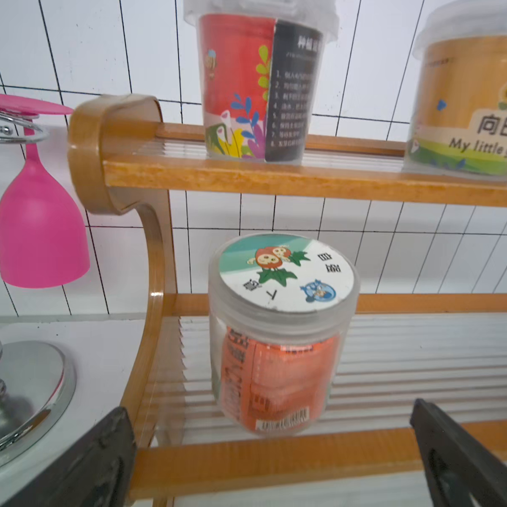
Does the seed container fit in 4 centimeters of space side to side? No
